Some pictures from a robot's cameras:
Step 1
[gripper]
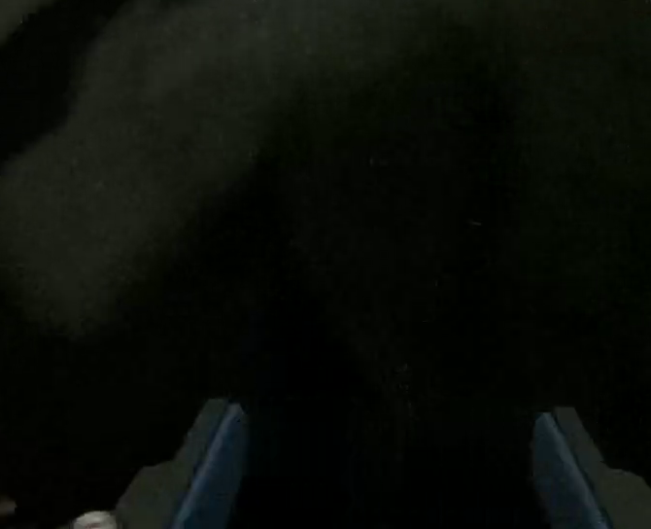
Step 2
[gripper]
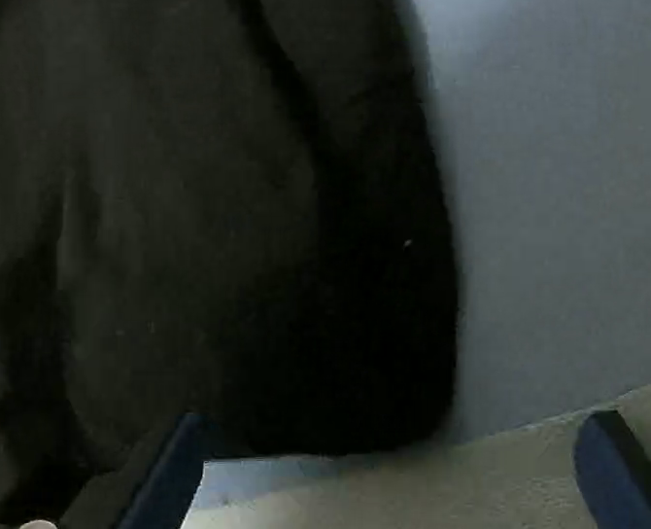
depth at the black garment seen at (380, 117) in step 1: 195 mm
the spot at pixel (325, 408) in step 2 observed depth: 154 mm
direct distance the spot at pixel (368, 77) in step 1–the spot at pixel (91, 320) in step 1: 125 mm
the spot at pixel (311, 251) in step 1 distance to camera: 177 mm
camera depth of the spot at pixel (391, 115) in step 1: 194 mm
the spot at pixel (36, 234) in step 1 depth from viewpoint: 198 mm
